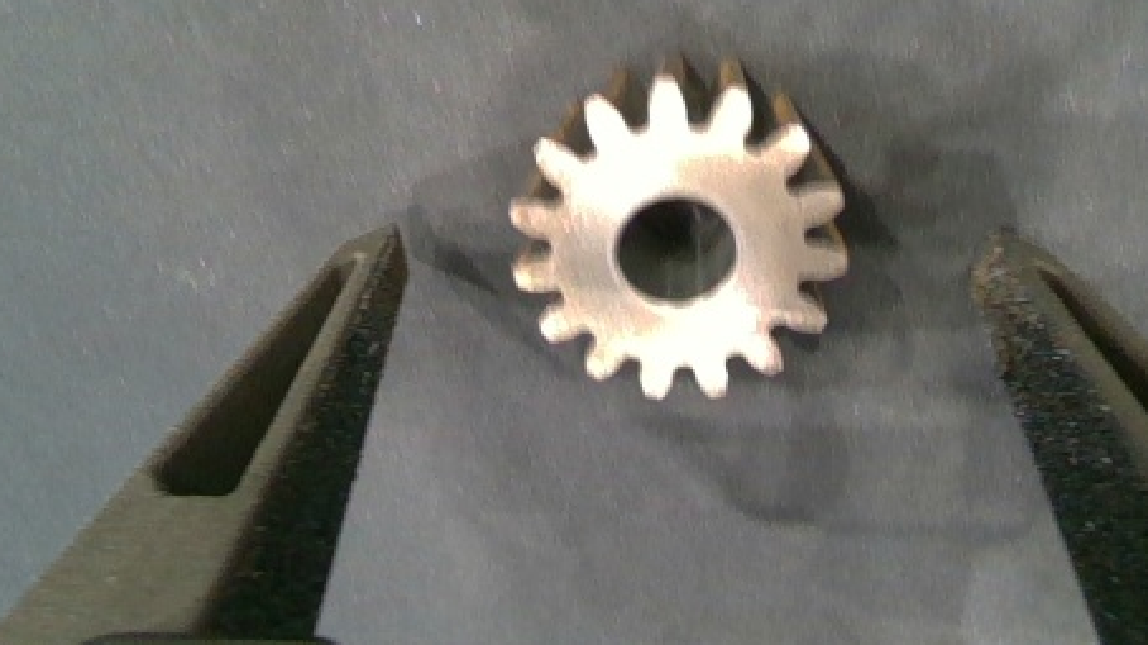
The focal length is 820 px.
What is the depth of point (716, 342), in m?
0.108
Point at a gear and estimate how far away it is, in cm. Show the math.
Location: (729, 196)
Opposite edges: (595, 98), (756, 370)
Span in pixels = √((756 - 595)² + (370 - 98)²) = 316 px
Real span ≈ 4.1 cm
Distance = focal length · real span / span in pixels = 820 · 4.1 / 316 = 10.6 cm
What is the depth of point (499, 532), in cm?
15.7
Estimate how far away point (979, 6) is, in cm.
11.0
